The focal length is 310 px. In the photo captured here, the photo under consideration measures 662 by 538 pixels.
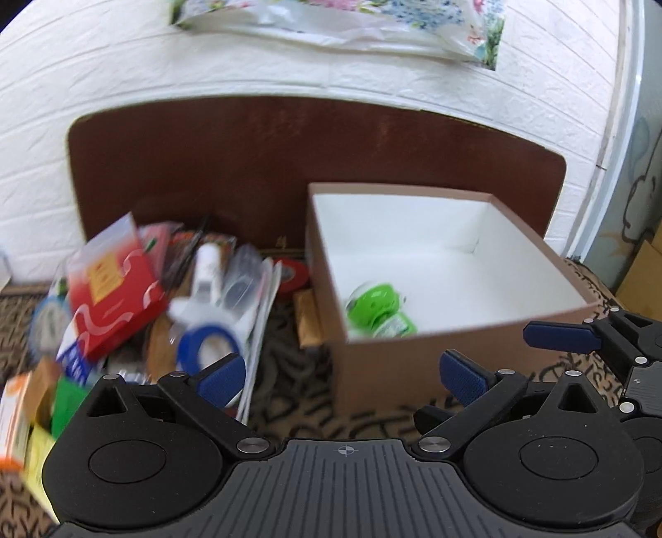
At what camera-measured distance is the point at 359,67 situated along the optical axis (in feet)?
1.138

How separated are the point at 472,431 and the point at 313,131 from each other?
1.262ft

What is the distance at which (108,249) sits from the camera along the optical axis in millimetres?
254

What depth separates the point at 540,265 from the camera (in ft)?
1.195

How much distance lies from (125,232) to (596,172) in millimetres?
963

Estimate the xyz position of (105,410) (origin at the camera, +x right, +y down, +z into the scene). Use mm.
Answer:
(-70, 38, 65)

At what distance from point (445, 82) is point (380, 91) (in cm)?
11.0

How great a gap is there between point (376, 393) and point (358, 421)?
0.132 feet

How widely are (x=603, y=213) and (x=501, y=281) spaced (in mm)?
519

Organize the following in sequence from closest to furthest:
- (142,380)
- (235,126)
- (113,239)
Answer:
(142,380), (113,239), (235,126)

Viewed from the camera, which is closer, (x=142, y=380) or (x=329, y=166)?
(x=142, y=380)

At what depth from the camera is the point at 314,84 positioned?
34.9 cm

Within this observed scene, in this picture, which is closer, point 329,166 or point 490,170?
point 329,166

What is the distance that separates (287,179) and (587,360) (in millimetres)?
521

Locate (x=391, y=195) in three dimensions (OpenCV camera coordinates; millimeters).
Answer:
(69, -122, 427)

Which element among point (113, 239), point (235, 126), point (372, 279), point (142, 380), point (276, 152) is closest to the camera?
point (142, 380)

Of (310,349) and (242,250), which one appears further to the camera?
(242,250)

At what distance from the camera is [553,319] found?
9.64 inches

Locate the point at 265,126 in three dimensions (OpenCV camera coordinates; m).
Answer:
(-0.098, -0.194, 0.346)

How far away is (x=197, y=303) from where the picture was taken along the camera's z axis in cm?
26.7

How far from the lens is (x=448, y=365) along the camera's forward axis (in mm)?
133

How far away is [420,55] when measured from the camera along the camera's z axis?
34.9 cm

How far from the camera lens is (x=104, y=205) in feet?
1.110
